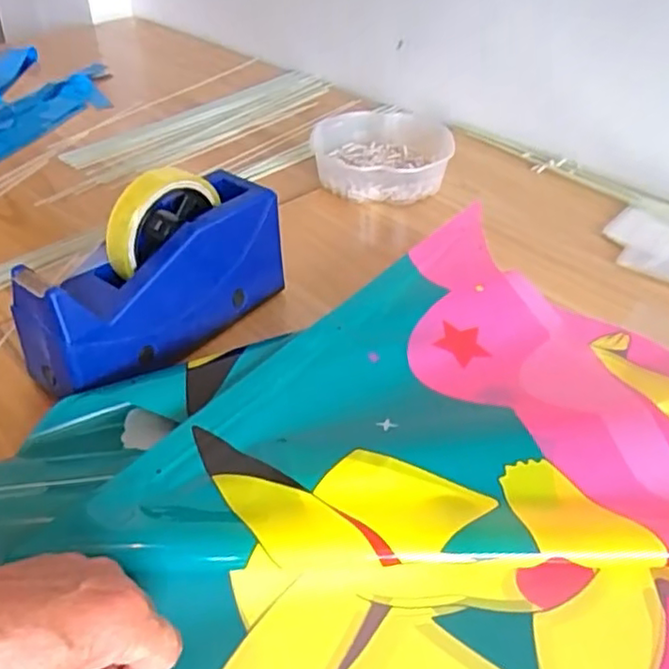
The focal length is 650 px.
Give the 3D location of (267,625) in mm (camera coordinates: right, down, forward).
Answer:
(-35, 150, 333)

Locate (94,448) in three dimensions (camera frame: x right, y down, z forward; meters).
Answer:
(-0.150, 0.071, 0.403)

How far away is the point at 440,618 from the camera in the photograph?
1.107 feet

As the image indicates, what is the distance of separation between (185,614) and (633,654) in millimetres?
228

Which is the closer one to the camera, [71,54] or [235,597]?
[235,597]

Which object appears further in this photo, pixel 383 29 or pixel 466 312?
pixel 383 29

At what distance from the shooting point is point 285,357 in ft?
1.468

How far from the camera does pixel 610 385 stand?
1.542ft

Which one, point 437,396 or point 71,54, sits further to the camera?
point 71,54

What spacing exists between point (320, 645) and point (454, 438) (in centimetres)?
15.1

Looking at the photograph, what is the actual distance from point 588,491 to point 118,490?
0.273 metres

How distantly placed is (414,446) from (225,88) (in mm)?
767

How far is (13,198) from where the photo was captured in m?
0.702

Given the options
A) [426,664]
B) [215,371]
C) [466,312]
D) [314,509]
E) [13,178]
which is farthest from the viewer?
[13,178]

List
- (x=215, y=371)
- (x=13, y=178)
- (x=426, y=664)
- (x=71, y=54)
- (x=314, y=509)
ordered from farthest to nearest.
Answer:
1. (x=71, y=54)
2. (x=13, y=178)
3. (x=215, y=371)
4. (x=314, y=509)
5. (x=426, y=664)

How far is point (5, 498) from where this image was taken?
1.178ft

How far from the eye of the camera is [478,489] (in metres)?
0.383

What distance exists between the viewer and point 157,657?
281 millimetres

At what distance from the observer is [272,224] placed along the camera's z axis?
515 millimetres

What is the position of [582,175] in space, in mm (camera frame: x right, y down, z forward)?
(286, -184, 745)

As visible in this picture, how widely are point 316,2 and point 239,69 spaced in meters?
0.348

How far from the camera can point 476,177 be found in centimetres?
74.6

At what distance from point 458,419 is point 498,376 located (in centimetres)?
6.2
